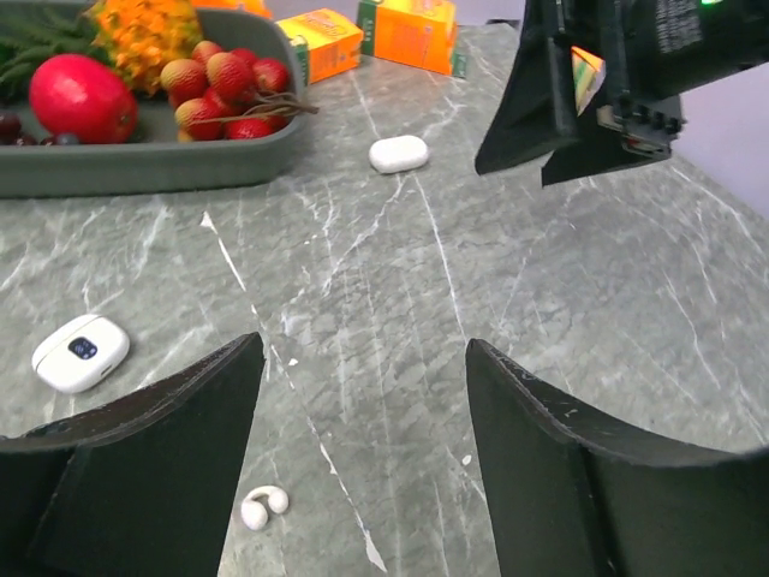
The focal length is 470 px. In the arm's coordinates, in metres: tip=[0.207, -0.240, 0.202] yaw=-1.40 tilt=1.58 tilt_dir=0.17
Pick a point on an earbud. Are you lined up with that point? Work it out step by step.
Earbud: pixel (255, 516)
Spot straight below the gripper: (315, 510)
Gap right in the picture ≈ -0.035 m
Gap up in the picture ≈ -0.008 m
Picture right, in the arm's axes = (cos(yaw), sin(yaw)) = (cos(-1.40), sin(-1.40)) = (0.170, -0.985)
Picture up, in the arm's axes = (-sin(yaw), cos(yaw)) = (0.985, 0.170)
Move = gap right * picture right + gap up * picture up = -0.035 * (0.170, -0.985) + (-0.008) * (0.985, 0.170) = (-0.014, 0.033) m
Goal = tip + move = (0.207, -0.240) + (-0.014, 0.033) = (0.193, -0.207) m
Length of the move = sqrt((-0.014)^2 + 0.033^2) = 0.036 m
Lined up (within 0.02 m)? 0.036 >= 0.02, so no
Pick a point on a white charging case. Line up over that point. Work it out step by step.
White charging case: pixel (87, 349)
Spot straight below the gripper: (315, 510)
Gap right in the picture ≈ -0.160 m
Gap up in the picture ≈ 0.083 m
Picture right, in the arm's axes = (cos(yaw), sin(yaw)) = (cos(-1.40), sin(-1.40)) = (0.170, -0.985)
Picture up, in the arm's axes = (-sin(yaw), cos(yaw)) = (0.985, 0.170)
Move = gap right * picture right + gap up * picture up = -0.160 * (0.170, -0.985) + 0.083 * (0.985, 0.170) = (0.055, 0.172) m
Goal = tip + move = (0.207, -0.240) + (0.055, 0.172) = (0.262, -0.068) m
Length of the move = sqrt(0.055^2 + 0.172^2) = 0.181 m
Lined up before the move (within 0.02 m)? 0.181 >= 0.02, so no
